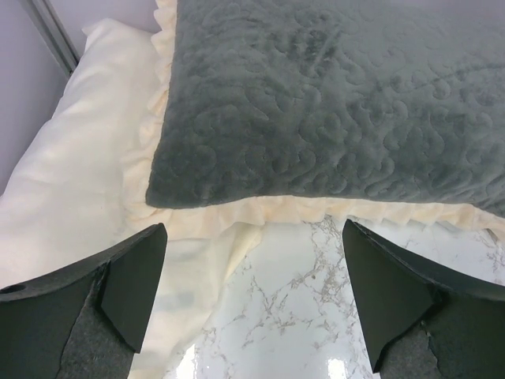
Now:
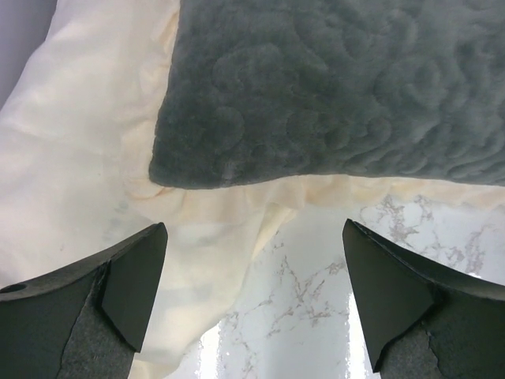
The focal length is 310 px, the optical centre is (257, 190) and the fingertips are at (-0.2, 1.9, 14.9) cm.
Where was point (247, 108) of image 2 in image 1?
[217, 146]
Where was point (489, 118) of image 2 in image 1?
[379, 149]
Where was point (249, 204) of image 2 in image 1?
[221, 222]
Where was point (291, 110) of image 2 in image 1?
[247, 146]
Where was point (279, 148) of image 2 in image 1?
[241, 173]
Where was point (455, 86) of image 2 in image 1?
[351, 128]
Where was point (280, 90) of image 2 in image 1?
[239, 133]
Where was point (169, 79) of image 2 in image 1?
[162, 131]
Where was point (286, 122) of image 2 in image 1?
[244, 154]
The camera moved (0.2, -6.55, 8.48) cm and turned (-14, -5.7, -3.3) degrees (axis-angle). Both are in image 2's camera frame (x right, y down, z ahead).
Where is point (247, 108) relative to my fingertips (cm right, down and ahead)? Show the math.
Match in image 1: (217, 146)
Lens distortion: small
Without the rotation = (217, 146) rotated by (14, 5.7, 3.3) degrees = (252, 63)
Parallax in y = 63 - 108 = -45 px
Pixels from centre = 63 - 190 = -127 px
Depth = (focal length · move down - pixels from centre · move ahead) / parallax = (310 · (-6.55) - (-127) · 8.48) / (-45) = (-2030.5 - (-1076.96)) / (-45) = -953.54 / (-45) = 21.2 cm
Right of the camera = (x - centre x) · depth / focal length = (247 - 257) · 21.2 / 310 = -0.7 cm
Down from the camera = (y - centre y) · depth / focal length = (108 - 190) · 21.2 / 310 = -5.6 cm
From the fingertips = (right, down, depth) - fingertips = (-0.7, -5.6, 21.2) - (-0.2, 1.9, 14.9) = (-0.5, -7.5, 6.3) cm
Would closing now pinch that exact spot? no
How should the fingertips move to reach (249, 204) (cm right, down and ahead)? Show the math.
Match in image 1: (221, 222)
Lens distortion: small
Without the rotation = (221, 222) rotated by (14, 5.7, 3.3) degrees = (252, 145)
Parallax in y = 145 - 204 = -59 px
Pixels from centre = 145 - 190 = -45 px
Depth = (focal length · move down - pixels from centre · move ahead) / parallax = (310 · (-6.55) - (-45) · 8.48) / (-59) = (-2030.5 - (-381.6)) / (-59) = -1648.9 / (-59) = 27.9 cm
Right of the camera = (x - centre x) · depth / focal length = (249 - 257) · 27.9 / 310 = -0.7 cm
Down from the camera = (y - centre y) · depth / focal length = (204 - 190) · 27.9 / 310 = 1.3 cm
From the fingertips = (right, down, depth) - fingertips = (-0.7, 1.3, 27.9) - (-0.2, 1.9, 14.9) = (-0.5, -0.6, 13.0) cm
Would closing now pinch that exact spot? no
